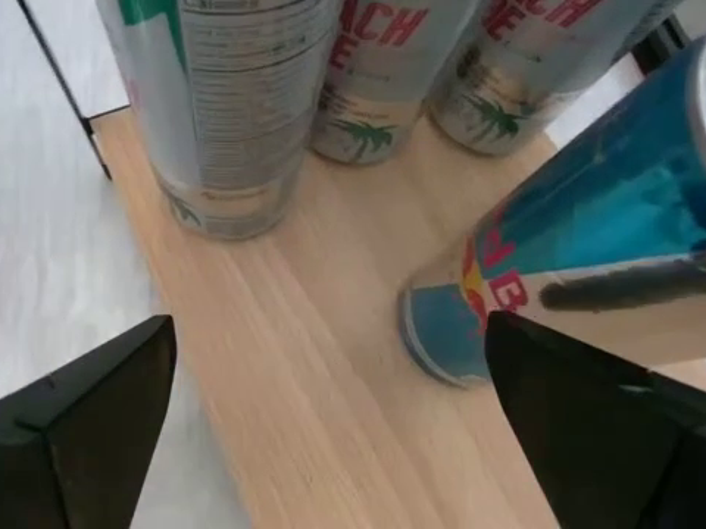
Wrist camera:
hmm, the blue can at <581, 241>... left of my hand or right? Reply in plain English.
Answer:
That's right.
In the end effector frame, what up/down move lines me up with the blue can at <581, 241>? Use m. Reply in plain English.
Answer:
Nudge it 0.024 m up.
camera to the blue can at <581, 241> distance pls
Use m. Reply in plain English.
Answer:
About 0.102 m.
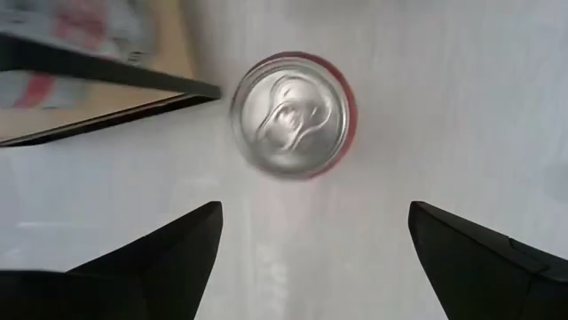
In the end effector frame, what up/down move lines me up with the red can at <293, 116>? Use m. Reply in plain English.
Answer:
Nudge it 0.032 m up.
camera to the red can at <293, 116> distance pls
Use m. Reply in plain English.
Answer:
About 0.123 m.
